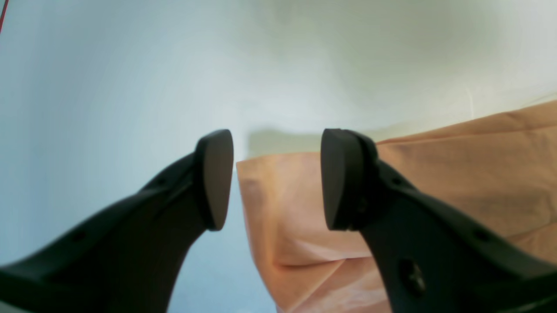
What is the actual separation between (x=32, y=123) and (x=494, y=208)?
1.294 ft

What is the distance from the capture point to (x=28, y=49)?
0.759ft

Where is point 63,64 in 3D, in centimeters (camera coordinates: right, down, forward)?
(-21.2, -9.1, 22.4)

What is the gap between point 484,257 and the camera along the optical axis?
0.05 m

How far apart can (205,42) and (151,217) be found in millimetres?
186

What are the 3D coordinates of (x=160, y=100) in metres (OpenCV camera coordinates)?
(-0.107, -0.051, 0.206)

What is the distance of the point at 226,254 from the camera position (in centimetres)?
18.5

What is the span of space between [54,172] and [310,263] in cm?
24.1

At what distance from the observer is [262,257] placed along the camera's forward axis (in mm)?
175

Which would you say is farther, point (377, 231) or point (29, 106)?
point (29, 106)

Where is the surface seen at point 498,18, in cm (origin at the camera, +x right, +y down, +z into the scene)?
(16.1, -10.6, 17.3)

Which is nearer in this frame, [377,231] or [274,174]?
[377,231]

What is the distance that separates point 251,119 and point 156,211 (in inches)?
5.31

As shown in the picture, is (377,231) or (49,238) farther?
(49,238)

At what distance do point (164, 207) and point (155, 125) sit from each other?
160mm

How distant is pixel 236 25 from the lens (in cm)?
20.4

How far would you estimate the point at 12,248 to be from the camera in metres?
0.21

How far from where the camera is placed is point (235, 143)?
0.633 ft

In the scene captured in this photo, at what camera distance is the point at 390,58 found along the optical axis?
0.18 metres

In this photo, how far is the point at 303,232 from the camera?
0.572 ft

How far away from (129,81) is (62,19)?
10.8cm
